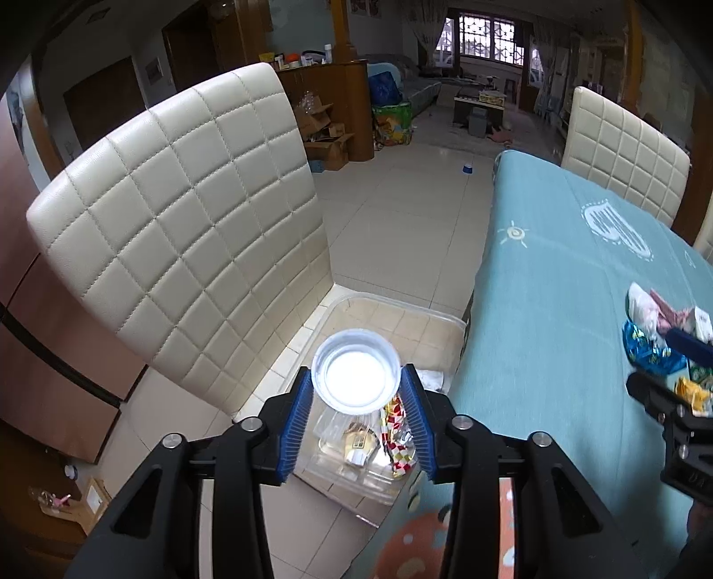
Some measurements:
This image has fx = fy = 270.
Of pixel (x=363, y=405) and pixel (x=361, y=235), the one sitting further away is pixel (x=361, y=235).
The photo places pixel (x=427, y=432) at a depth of 8 cm.
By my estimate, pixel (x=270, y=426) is 8 cm from the camera.
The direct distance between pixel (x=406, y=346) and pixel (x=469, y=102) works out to 308 cm.
